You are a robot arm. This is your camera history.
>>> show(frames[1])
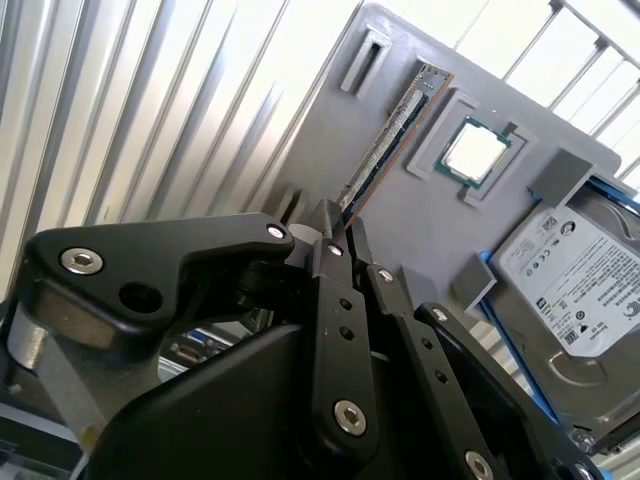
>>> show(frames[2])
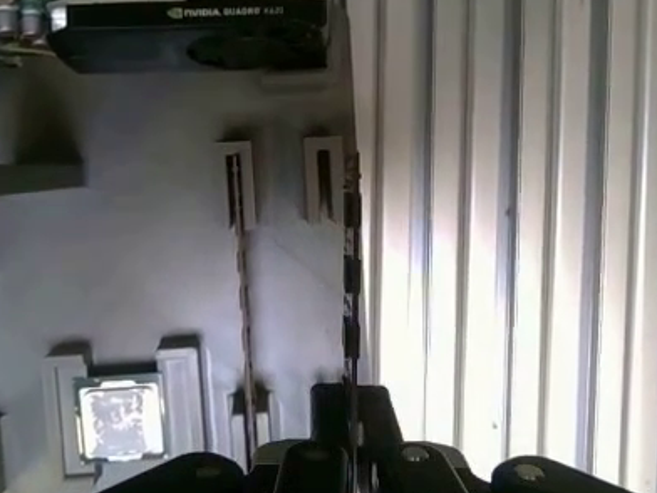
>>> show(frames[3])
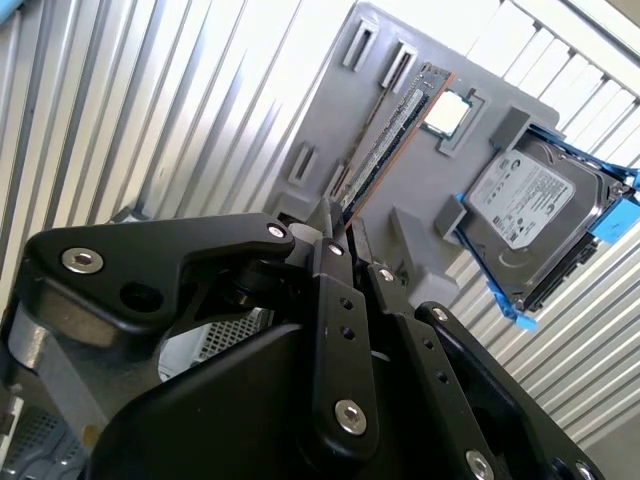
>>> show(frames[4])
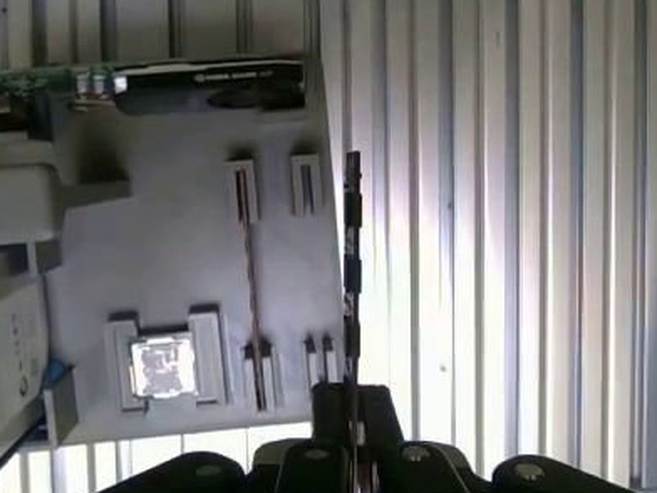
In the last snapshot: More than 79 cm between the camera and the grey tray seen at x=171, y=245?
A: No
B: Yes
A
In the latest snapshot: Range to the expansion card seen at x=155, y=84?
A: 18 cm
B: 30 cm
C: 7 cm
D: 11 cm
B
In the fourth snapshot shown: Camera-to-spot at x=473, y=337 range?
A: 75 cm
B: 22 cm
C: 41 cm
C
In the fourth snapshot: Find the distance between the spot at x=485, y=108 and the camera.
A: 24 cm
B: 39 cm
B
